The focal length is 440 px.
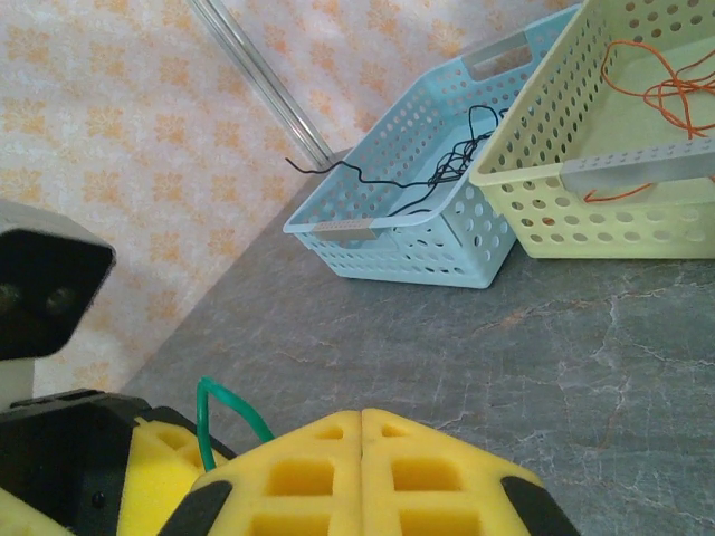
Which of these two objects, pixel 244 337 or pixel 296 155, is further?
pixel 296 155

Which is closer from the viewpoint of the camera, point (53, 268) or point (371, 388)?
point (53, 268)

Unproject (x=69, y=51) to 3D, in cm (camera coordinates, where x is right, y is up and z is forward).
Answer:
(-41.2, 30.0, 61.0)

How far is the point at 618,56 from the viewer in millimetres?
416

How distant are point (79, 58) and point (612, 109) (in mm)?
686

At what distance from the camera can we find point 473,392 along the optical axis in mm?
267

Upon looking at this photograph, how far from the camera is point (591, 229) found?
0.848 feet

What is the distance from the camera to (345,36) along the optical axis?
2.068 feet

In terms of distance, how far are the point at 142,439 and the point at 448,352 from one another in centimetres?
20.5

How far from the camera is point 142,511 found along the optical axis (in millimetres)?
144

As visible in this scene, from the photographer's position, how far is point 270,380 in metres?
0.411

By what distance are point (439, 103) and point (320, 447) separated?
0.544 m

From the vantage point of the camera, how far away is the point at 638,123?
34.8cm

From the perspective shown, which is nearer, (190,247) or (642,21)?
(642,21)

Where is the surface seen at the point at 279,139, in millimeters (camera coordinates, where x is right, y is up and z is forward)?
(-154, 235, 818)

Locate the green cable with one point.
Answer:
[202, 422]

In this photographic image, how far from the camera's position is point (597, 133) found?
0.370 meters

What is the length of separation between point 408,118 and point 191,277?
17.11 inches
